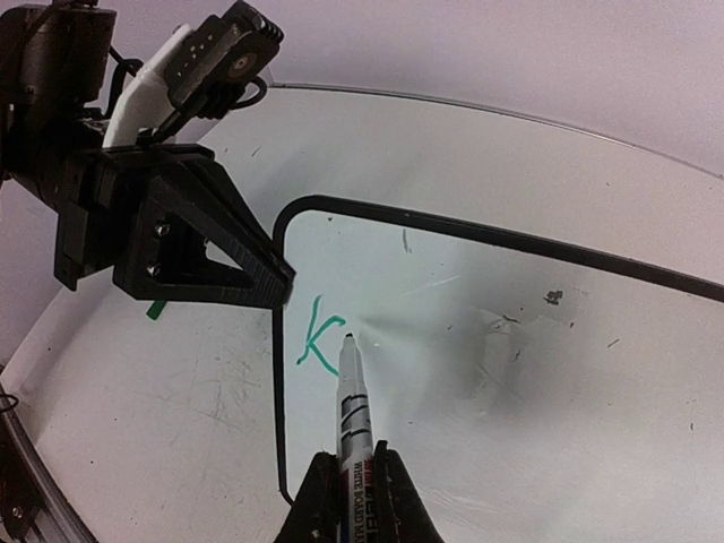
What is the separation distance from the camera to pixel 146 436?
31.4 centimetres

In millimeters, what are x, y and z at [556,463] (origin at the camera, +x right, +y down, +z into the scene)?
(93, 88, 149)

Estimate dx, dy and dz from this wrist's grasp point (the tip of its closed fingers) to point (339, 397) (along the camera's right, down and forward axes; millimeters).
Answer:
(-6, -13, 22)

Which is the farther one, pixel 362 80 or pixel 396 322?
pixel 362 80

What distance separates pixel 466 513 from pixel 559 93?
53.2 centimetres

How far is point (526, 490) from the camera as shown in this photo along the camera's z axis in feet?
0.526

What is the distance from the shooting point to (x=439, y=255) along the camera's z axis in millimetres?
140

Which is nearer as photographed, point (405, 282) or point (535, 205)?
point (405, 282)

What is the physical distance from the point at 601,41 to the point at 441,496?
52.7 cm

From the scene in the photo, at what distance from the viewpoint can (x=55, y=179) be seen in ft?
0.516

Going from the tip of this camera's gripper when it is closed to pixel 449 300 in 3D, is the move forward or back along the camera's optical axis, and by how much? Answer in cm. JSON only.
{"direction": "forward", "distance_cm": 5.1}

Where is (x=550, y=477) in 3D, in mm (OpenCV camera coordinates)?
(94, 98, 153)

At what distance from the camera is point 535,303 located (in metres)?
0.131

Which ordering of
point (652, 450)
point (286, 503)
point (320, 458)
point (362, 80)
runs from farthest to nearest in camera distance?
point (362, 80) → point (286, 503) → point (652, 450) → point (320, 458)

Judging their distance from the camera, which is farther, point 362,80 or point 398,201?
point 362,80

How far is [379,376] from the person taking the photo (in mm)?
169

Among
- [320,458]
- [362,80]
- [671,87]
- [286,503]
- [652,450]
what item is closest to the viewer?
[320,458]

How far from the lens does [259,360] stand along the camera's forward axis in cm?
34.3

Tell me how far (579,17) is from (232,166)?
1.735 ft

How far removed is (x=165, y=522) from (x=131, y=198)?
0.280 m

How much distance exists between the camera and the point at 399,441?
17.9 cm

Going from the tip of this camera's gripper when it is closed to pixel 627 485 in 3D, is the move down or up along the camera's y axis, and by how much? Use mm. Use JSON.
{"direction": "down", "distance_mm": 52}

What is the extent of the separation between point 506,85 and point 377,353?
1.669 ft

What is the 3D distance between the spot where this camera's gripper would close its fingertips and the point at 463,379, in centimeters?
7.4

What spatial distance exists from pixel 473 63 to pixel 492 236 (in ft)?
1.635

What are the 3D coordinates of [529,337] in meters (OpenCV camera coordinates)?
(0.067, 0.025, 0.136)

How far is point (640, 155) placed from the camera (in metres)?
0.409
